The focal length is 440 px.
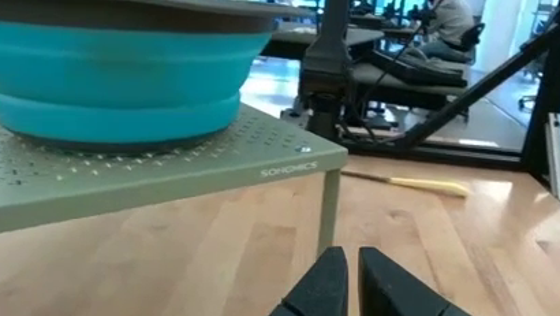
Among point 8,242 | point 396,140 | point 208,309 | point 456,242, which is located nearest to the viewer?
point 208,309

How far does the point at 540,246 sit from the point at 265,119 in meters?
0.373

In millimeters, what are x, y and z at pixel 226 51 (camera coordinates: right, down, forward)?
(-26, -51, 220)

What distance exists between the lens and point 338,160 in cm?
28.0

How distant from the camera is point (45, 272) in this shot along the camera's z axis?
392 mm

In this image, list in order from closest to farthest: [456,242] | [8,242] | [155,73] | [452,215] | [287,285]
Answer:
[155,73] < [287,285] < [8,242] < [456,242] < [452,215]

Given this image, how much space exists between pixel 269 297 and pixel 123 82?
0.770 feet

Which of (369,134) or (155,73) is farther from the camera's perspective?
(369,134)

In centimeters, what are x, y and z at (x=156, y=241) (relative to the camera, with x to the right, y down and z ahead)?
(-12.4, 8.5, 45.2)

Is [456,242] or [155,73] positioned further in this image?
[456,242]

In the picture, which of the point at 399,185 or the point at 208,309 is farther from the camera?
the point at 399,185

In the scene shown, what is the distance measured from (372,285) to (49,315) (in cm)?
33.5

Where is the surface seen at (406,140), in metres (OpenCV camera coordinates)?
(0.220, -0.030, 0.760)

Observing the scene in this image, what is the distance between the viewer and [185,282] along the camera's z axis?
38.9 cm

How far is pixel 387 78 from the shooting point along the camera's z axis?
114.5cm

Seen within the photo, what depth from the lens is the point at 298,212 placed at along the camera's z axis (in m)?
0.532

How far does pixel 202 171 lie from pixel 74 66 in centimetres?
7.5

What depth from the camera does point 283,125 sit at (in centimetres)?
31.9

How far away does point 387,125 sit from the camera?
2.978ft

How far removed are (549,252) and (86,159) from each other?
486 mm

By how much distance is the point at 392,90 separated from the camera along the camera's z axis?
3.693 feet

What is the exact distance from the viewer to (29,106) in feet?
0.723

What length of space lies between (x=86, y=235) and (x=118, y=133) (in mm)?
267
